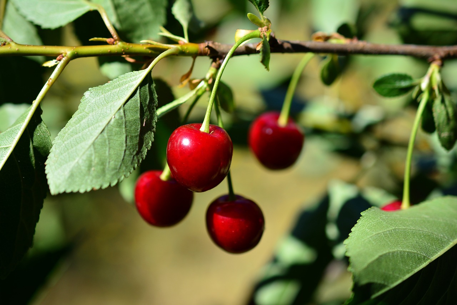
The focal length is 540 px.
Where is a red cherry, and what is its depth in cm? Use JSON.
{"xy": [200, 156], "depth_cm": 15.4}
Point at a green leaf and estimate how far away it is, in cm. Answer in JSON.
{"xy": [105, 135], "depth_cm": 14.9}
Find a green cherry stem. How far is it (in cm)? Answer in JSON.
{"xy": [411, 148], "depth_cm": 19.7}
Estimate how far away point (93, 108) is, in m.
0.153
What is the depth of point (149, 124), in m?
0.156
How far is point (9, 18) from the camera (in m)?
0.214
